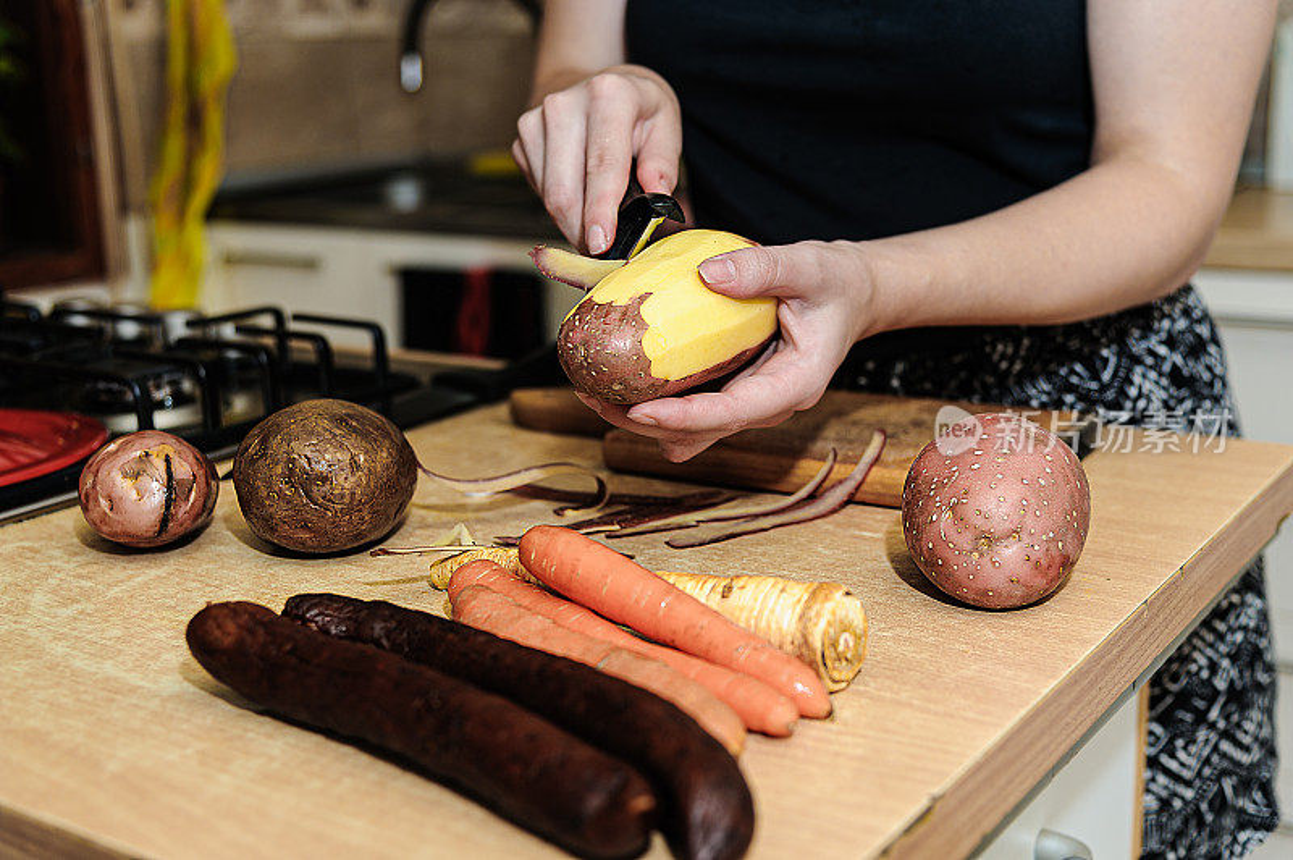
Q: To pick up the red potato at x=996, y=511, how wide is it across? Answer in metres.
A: 0.081 m
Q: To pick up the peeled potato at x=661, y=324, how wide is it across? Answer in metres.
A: 0.064 m
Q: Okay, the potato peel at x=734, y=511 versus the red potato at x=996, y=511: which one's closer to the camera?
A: the red potato
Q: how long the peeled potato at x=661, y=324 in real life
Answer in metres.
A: 0.101 m
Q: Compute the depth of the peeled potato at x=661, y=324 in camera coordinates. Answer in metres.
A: 0.899 m
